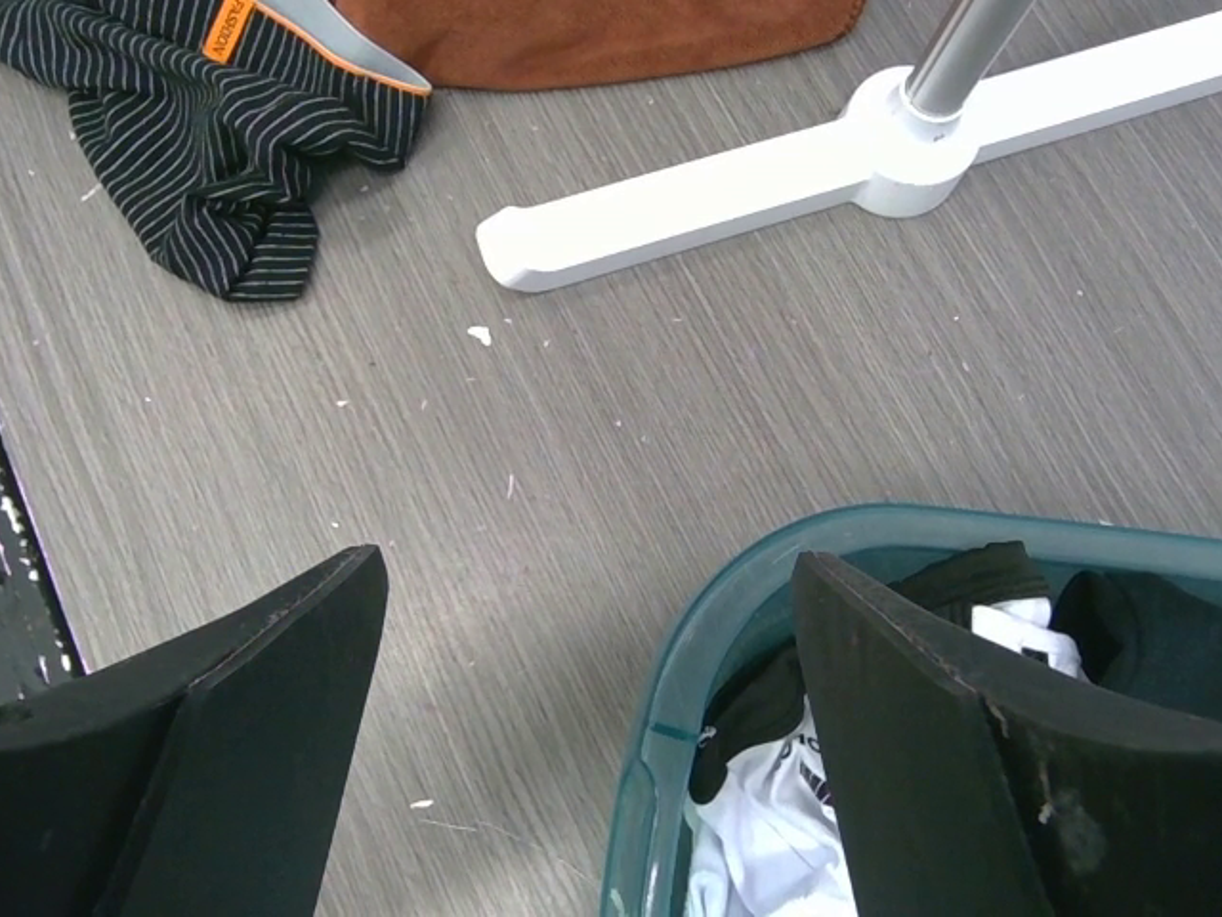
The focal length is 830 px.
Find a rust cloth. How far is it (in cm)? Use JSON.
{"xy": [476, 42], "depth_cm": 33.9}
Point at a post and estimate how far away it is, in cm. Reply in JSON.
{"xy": [982, 42], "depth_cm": 28.4}
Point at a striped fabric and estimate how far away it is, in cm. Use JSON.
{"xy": [207, 134], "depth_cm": 31.8}
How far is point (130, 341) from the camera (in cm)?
33.6
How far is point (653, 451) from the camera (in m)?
0.337
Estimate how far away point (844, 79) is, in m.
0.372
